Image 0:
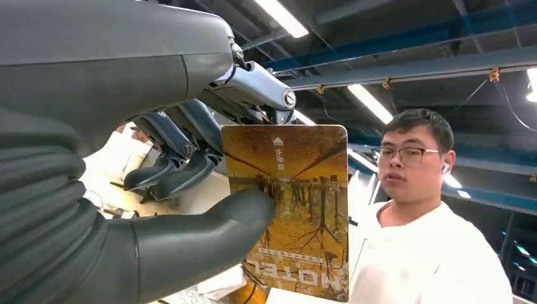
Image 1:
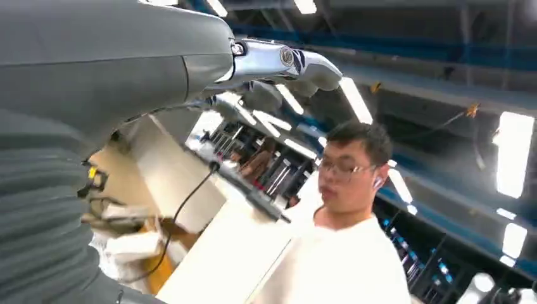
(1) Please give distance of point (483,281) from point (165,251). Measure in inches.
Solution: It's about 65.5 inches.
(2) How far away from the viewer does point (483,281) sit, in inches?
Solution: 55.9 inches, roughly.
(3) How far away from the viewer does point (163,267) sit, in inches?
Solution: The depth is 20.7 inches.
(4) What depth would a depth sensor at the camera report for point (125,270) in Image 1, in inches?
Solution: Depth: 20.1 inches.
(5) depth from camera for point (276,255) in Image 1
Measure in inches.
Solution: I'd say 21.7 inches.
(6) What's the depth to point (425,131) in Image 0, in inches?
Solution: About 23.6 inches from the camera.
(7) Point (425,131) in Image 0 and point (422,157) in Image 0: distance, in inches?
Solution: Around 2.4 inches, point to point.
